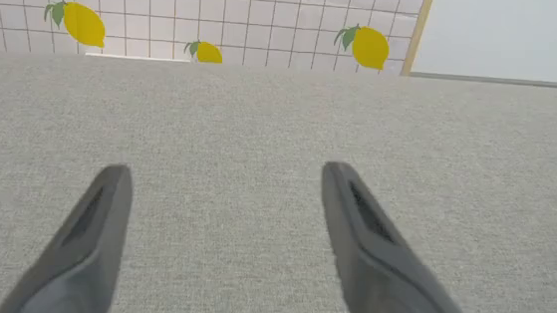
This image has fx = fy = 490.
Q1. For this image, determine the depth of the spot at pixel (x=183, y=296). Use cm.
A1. 25.2 centimeters.

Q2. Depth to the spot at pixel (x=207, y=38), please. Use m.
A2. 0.995 meters.

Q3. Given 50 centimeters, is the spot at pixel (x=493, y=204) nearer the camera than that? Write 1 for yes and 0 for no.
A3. 1

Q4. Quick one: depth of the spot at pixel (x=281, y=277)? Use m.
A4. 0.271 meters.

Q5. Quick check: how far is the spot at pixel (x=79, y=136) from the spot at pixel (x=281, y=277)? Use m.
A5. 0.188 meters.

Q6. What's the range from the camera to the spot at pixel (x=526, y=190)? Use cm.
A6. 37.0 centimeters.

